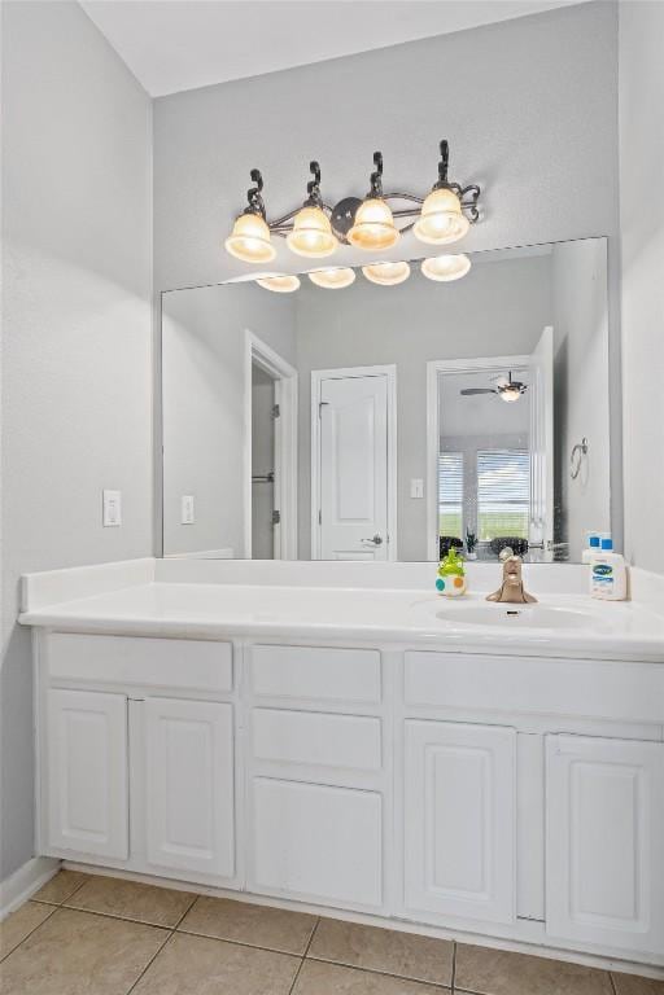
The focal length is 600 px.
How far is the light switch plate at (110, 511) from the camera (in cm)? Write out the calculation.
Edges: (112, 489), (112, 528)
Real size ≈ 12.7 cm
Size in the image = 528 - 489 = 39 px
Depth = focal length * real size / size in the image = 600 * 12.7 / 39 = 195.4 cm
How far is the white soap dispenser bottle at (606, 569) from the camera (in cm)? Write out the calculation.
Edges: (607, 537), (609, 601)
Real size ≈ 18.1 cm
Size in the image = sqrt((609 - 607)^2 + (601 - 537)^2) = 64 px
Depth = focal length * real size / size in the image = 600 * 18.1 / 64 = 169.7 cm
